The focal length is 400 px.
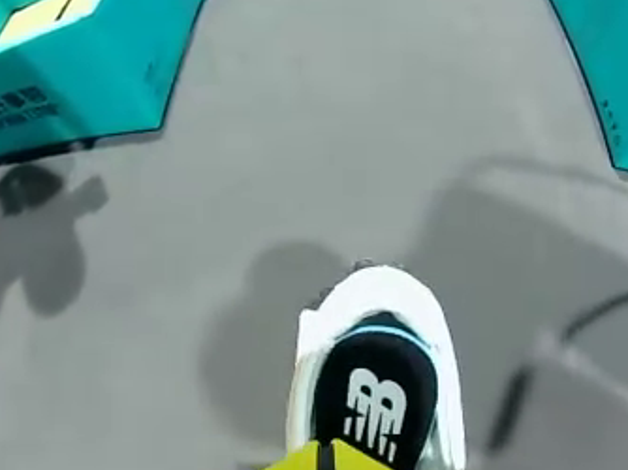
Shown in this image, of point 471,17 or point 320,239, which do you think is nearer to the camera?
point 320,239

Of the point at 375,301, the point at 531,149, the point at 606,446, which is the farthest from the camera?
the point at 531,149

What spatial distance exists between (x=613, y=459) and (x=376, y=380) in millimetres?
238

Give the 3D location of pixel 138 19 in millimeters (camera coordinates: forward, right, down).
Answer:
(252, -132, -169)

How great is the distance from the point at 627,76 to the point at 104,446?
533 mm

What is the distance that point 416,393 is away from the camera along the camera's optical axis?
16.9 centimetres

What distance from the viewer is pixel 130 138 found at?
0.32m

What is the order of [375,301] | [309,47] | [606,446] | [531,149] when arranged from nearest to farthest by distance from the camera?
[375,301] → [606,446] → [531,149] → [309,47]

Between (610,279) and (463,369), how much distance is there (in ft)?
0.51

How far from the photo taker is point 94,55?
0.746 ft

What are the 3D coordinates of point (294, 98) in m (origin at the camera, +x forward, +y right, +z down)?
(0.324, -0.017, -0.116)

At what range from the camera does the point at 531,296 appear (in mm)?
261

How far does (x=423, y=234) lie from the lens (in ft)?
0.92

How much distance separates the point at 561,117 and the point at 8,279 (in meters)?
0.53

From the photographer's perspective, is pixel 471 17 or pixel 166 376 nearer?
pixel 166 376

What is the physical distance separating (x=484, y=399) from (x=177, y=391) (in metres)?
0.21

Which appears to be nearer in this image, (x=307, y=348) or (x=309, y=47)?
(x=307, y=348)

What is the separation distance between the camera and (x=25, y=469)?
232mm

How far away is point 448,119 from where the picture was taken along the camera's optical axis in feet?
1.02

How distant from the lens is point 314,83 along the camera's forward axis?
32.9 centimetres

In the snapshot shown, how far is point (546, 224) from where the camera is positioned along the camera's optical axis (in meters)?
0.28

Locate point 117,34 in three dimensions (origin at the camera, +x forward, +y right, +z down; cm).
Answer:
(22.8, -13.4, -14.4)

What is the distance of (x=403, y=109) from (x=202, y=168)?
169mm
